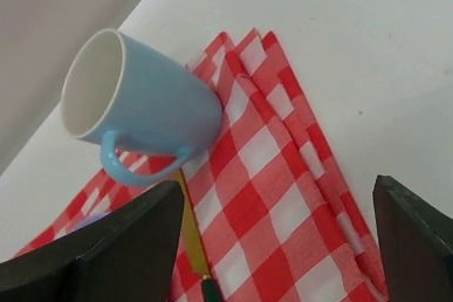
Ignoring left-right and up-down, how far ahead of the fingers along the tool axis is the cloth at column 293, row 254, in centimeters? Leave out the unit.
4.5
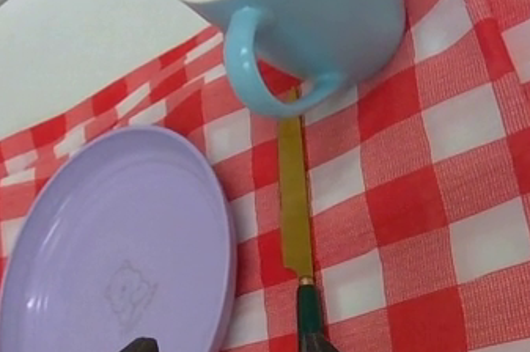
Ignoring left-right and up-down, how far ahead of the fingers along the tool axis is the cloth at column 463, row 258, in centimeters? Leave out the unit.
8.4
